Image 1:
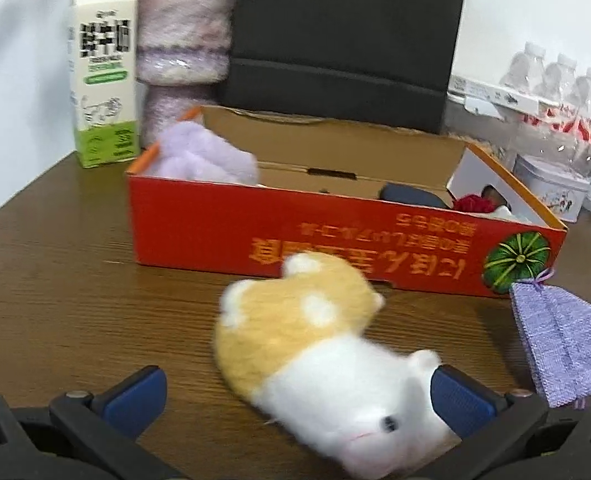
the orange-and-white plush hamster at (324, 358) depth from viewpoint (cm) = 16.4
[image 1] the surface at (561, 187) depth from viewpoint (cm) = 46.1
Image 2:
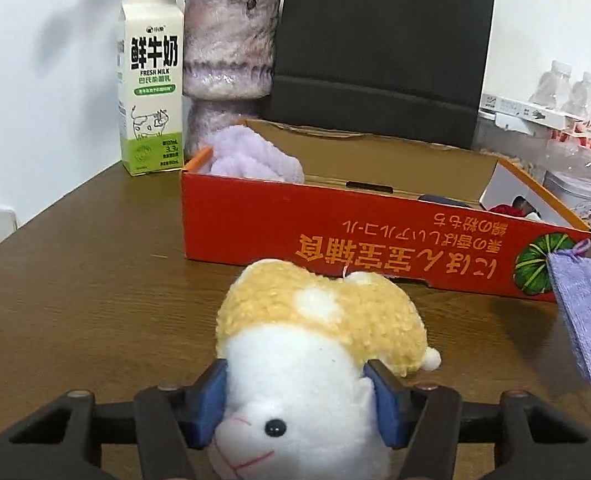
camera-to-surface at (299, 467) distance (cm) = 11.0
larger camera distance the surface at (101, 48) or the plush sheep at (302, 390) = surface at (101, 48)
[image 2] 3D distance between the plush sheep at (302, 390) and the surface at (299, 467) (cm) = 2.5
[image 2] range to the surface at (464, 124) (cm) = 45.9
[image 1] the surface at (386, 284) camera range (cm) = 29.8
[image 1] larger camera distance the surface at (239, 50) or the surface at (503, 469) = surface at (239, 50)
